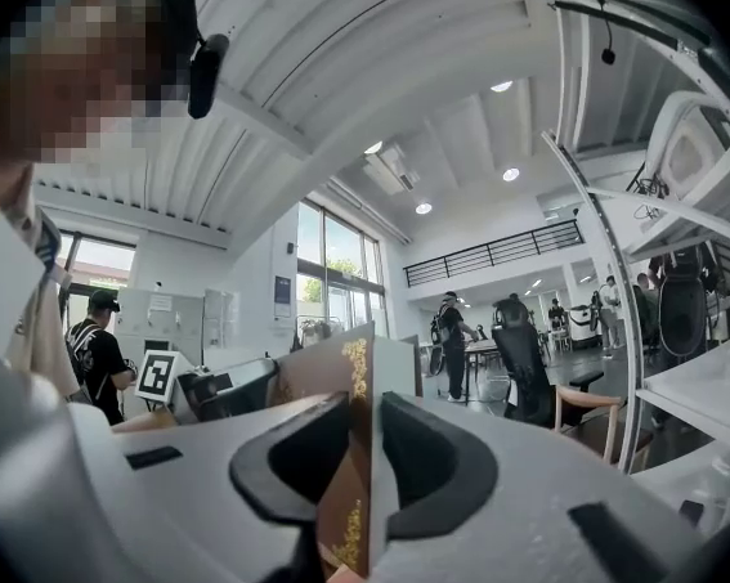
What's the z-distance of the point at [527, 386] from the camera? ~0.91 metres
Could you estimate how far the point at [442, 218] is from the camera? ~6.82 metres
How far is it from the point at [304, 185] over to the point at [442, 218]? ~6.50 metres
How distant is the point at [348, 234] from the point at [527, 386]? ~5.66 metres
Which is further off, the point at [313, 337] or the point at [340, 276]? The point at [340, 276]
